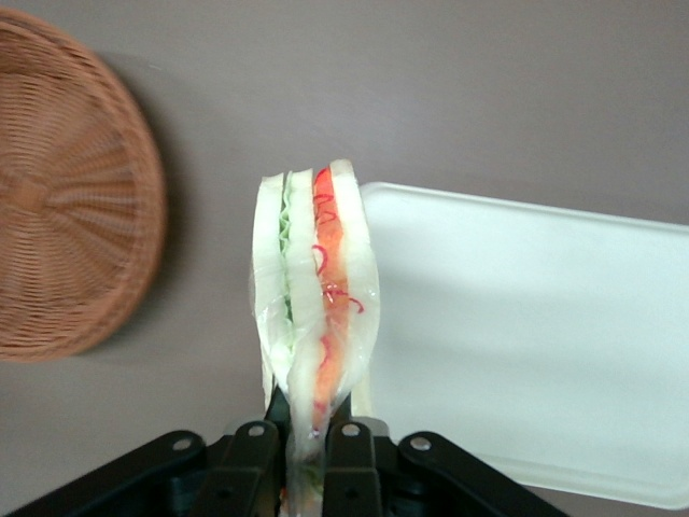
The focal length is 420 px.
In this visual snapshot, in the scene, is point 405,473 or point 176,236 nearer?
point 405,473

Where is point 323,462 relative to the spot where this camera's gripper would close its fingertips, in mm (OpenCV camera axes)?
(5, 7, -39)

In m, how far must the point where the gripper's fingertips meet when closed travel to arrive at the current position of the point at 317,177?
0.103

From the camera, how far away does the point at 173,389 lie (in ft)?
1.396

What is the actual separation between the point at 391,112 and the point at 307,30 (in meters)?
0.102

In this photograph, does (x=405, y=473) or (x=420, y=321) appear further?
(x=420, y=321)

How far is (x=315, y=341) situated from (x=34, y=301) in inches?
15.55

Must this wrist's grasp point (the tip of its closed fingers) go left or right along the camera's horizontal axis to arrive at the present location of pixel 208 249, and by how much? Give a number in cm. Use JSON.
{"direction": "left", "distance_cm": 12.1}

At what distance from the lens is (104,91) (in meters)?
0.326

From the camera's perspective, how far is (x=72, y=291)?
399 mm

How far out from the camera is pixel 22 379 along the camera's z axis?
1.433 feet

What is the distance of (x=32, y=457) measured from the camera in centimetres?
45.1

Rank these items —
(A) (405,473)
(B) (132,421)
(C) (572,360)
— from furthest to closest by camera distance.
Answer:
(B) (132,421) > (C) (572,360) > (A) (405,473)

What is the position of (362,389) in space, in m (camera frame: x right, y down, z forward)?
(0.005, 0.046, 0.152)

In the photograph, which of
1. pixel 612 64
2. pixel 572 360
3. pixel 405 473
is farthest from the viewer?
pixel 572 360

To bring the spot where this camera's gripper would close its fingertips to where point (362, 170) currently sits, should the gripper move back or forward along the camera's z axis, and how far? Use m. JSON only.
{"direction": "forward", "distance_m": 0.215}

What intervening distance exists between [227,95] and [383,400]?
322mm

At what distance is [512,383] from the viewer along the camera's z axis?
39.8 centimetres

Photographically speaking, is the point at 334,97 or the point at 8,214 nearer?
the point at 334,97

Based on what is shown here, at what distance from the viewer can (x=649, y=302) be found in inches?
14.80

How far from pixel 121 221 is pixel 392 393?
30.4 centimetres

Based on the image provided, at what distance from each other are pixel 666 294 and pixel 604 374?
0.297 ft

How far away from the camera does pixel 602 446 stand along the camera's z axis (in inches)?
15.80

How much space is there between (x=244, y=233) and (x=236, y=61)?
153mm

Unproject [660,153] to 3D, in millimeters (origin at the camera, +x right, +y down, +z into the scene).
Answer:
(269, -95, 357)

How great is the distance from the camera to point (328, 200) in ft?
0.613

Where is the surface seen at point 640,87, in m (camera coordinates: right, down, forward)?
(0.247, -0.149, 0.350)
